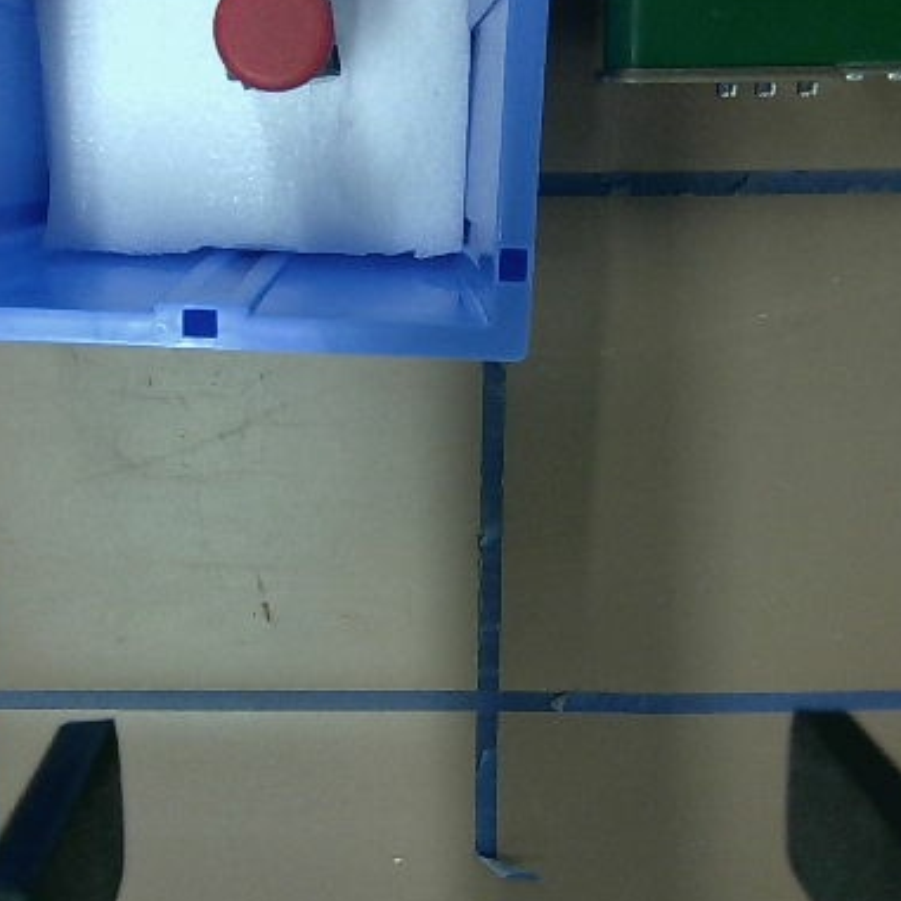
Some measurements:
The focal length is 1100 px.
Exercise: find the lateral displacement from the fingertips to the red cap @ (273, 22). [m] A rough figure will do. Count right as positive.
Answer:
-0.04
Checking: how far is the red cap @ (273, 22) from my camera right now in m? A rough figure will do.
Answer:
0.34
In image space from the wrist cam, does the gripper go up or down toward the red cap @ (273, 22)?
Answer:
up
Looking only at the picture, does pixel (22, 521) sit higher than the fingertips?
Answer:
yes
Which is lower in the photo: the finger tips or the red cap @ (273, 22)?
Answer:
the finger tips
